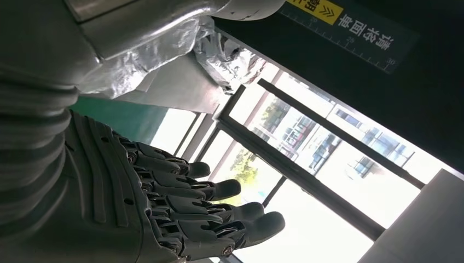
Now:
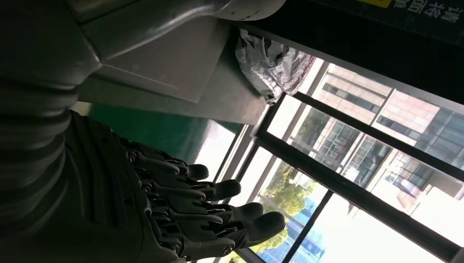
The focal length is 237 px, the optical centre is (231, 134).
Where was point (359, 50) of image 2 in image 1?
[304, 63]
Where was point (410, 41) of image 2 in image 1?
[348, 61]
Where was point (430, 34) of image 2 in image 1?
[365, 58]
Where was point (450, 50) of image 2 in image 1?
[379, 75]
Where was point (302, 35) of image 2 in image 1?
[253, 38]
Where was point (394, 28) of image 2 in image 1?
[336, 45]
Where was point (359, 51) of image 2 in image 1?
[304, 63]
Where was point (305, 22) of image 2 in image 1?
[257, 26]
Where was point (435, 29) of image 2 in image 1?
[369, 53]
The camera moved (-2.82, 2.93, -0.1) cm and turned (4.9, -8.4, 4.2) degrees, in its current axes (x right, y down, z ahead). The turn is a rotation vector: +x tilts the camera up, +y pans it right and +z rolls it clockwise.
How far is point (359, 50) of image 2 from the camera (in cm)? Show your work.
In image 1: (304, 63)
Lens distortion: small
Corrected for the turn = (304, 63) rotated by (-4.9, 8.4, -4.2) degrees = (337, 75)
Disparity in y = 75 - 50 = 25 px
Pixels from centre = 75 - 134 = -59 px
Depth = (focal length × move down - pixels from centre × move ahead) / disparity = (237 × 2.93 - (-59) × (-0.1)) / 25 = (694.41 - 5.9) / 25 = 688.51 / 25 = 27.5 cm
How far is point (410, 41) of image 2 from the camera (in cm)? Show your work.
In image 1: (348, 61)
Lens distortion: small
Corrected for the turn = (348, 61) rotated by (-4.9, 8.4, -4.2) degrees = (386, 67)
Disparity in y = 67 - 41 = 26 px
Pixels from centre = 67 - 134 = -67 px
Depth = (focal length × move down - pixels from centre × move ahead) / disparity = (237 × 2.93 - (-67) × (-0.1)) / 26 = (694.41 - 6.7) / 26 = 687.71 / 26 = 26.5 cm
